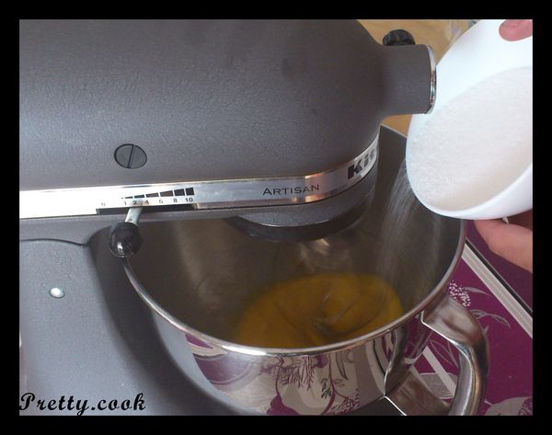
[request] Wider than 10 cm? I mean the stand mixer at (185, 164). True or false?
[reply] true
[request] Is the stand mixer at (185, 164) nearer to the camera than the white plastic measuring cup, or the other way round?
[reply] The white plastic measuring cup and the stand mixer at (185, 164) differ in depth, and the closer of them is the stand mixer.
